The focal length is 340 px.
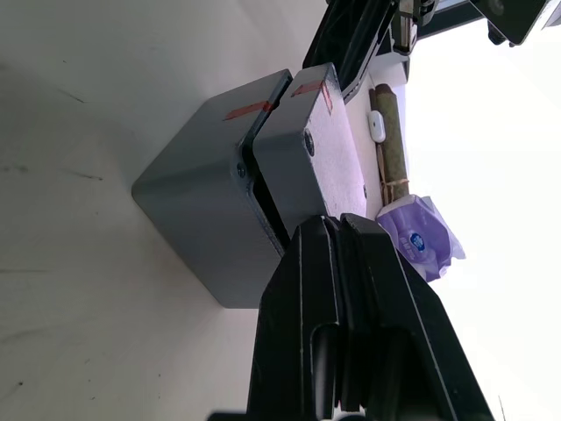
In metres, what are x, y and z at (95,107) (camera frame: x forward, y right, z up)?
(0.095, -0.051, 0.027)

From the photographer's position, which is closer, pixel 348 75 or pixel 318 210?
pixel 318 210

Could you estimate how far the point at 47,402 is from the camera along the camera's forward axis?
0.074m

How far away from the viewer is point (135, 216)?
0.335ft

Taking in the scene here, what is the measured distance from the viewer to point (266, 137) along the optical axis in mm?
92

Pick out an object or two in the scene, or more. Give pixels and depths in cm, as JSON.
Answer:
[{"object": "lid", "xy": [316, 139], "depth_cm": 9.8}]

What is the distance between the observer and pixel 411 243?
0.513 meters

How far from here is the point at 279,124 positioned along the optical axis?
95mm

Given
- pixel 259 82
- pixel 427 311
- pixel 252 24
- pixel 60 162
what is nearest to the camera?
pixel 427 311

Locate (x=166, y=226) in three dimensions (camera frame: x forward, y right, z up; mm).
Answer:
(110, -36, -6)

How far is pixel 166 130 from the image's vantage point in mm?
121

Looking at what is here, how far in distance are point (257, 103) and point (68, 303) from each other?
8.2cm

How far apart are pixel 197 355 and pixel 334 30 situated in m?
0.149

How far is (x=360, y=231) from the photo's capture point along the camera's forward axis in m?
0.084

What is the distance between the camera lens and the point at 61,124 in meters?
0.085

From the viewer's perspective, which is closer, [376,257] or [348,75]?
[376,257]

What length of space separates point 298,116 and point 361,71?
82mm

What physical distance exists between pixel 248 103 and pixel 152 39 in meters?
0.040
